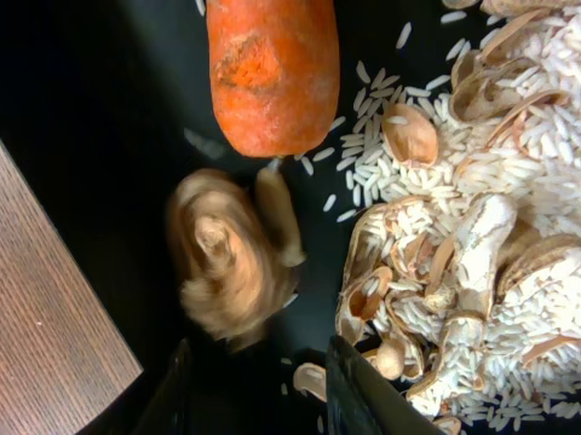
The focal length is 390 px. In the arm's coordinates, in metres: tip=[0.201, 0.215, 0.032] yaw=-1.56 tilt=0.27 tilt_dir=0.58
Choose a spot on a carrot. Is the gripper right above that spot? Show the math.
Carrot: pixel (270, 35)
Spot straight below the gripper: (270, 313)
Gap right in the image ≈ 0.001 m
Gap up in the image ≈ 0.074 m
Image right, in the arm's axes = (cos(yaw), sin(yaw)) = (cos(-1.56), sin(-1.56)) = (0.011, -1.000)
Image up, in the arm's axes = (-sin(yaw), cos(yaw)) = (1.000, 0.011)
Move = gap right × image right + gap up × image up = 0.001 × (0.011, -1.000) + 0.074 × (1.000, 0.011) = (0.074, 0.000) m
Goal = tip + move = (0.201, 0.215) + (0.074, 0.000) = (0.275, 0.215) m
Length of the move = √(0.074² + 0.000²) = 0.074 m
Lined up (within 0.02 m)? 0.074 ≥ 0.02, so no
